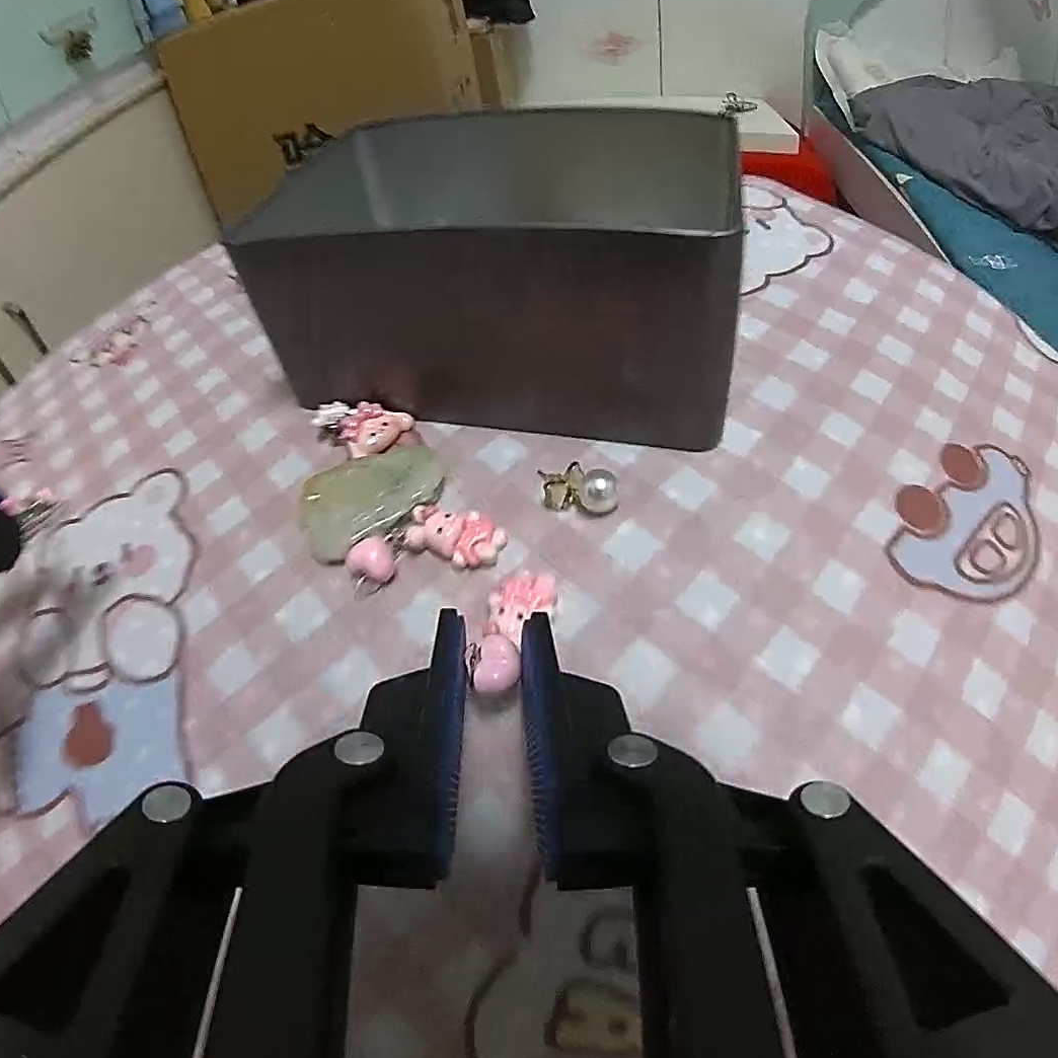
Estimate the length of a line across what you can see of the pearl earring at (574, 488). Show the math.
Physical size ≈ 2.1 cm
Endpoints: (542, 483), (618, 495)
Size in the image = √((618 − 542)² + (495 − 483)²) = 77 px
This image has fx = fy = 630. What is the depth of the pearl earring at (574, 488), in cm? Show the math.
Depth = focal length × physical size ÷ size in the image = 630 × 2.1 ÷ 77 = 17.2 cm
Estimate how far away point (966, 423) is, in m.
0.157
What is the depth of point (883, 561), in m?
0.136
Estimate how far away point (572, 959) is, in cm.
9.3
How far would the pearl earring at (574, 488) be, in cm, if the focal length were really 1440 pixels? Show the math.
Depth = focal length × physical size ÷ size in the image = 1440 × 2.1 ÷ 77 = 39.3 cm
